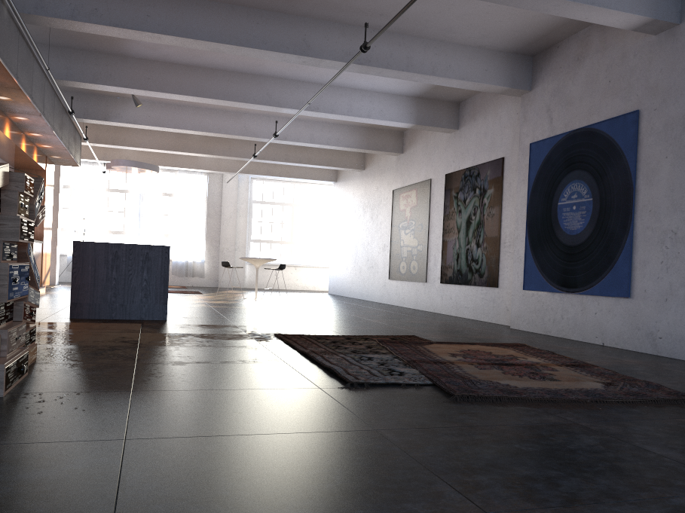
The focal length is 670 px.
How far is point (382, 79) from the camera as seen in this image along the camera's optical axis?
36.8ft

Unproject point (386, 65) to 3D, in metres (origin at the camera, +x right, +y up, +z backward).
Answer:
(0.60, 2.55, -8.99)

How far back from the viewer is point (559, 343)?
7649 millimetres

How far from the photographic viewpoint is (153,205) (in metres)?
22.0

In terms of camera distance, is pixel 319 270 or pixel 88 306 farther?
pixel 319 270

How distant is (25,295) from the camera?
4.53 m

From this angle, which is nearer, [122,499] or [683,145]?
[122,499]

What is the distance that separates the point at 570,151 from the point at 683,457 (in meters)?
6.35

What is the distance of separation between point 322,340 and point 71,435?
13.5ft

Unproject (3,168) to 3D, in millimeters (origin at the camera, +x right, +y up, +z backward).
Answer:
(-1885, 489, -3870)

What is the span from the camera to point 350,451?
2.73 metres

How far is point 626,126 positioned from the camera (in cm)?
750

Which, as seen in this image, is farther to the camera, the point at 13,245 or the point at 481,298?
the point at 481,298

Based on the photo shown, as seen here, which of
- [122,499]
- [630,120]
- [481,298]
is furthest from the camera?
[481,298]

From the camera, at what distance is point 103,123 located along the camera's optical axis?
1375cm

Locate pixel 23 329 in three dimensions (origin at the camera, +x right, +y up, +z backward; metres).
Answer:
(-2.03, -0.47, -4.39)

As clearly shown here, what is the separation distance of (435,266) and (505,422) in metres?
9.82

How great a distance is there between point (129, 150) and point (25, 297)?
15316 millimetres

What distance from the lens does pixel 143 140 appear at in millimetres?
16506

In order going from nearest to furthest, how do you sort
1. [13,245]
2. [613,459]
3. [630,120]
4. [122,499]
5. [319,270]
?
[122,499]
[613,459]
[13,245]
[630,120]
[319,270]

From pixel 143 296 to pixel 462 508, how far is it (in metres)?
7.20

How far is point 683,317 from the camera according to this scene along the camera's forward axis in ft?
21.3

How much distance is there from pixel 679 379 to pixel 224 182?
18835 mm
